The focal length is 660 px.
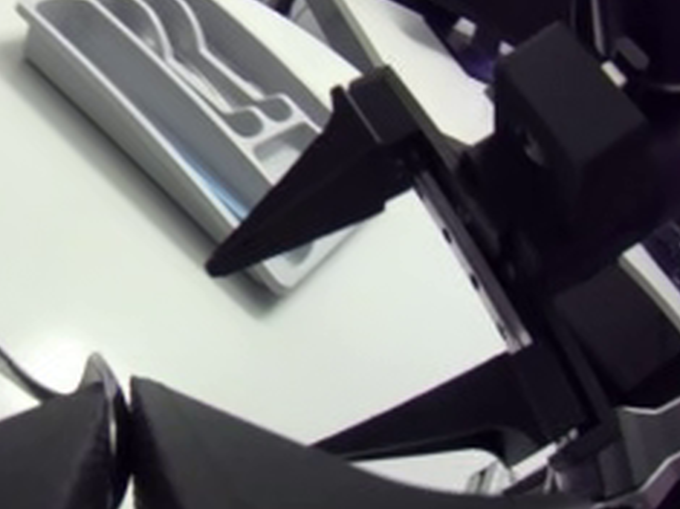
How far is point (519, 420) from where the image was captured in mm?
194

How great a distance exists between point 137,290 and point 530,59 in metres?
0.37

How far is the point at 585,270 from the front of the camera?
218mm

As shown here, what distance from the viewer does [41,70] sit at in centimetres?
55.8

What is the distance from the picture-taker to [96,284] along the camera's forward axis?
0.45 metres

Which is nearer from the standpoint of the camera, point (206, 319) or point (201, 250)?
point (206, 319)

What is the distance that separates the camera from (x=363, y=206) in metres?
0.26

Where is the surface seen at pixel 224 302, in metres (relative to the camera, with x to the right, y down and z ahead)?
(-0.092, 0.038, 0.519)

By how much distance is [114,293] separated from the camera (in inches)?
17.87

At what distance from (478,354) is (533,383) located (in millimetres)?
522

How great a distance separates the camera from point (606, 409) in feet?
0.64

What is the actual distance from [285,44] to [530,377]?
31.92 inches

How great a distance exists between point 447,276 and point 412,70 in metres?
0.54

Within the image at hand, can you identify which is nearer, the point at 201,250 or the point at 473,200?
the point at 473,200

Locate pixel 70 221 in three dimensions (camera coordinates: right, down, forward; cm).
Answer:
(-20.4, -2.5, 47.0)

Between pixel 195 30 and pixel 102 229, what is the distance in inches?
12.80

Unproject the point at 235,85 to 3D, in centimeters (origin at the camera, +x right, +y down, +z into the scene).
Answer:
(-11.1, -18.9, 70.9)

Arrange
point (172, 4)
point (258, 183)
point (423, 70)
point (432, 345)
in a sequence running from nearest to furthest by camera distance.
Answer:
point (258, 183), point (432, 345), point (172, 4), point (423, 70)

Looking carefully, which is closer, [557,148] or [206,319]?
[557,148]

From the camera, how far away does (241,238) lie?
0.23 meters

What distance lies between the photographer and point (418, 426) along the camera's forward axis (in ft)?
0.65

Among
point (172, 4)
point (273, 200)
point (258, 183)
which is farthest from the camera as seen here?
point (172, 4)

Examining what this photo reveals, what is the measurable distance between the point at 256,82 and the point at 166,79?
19.0 centimetres
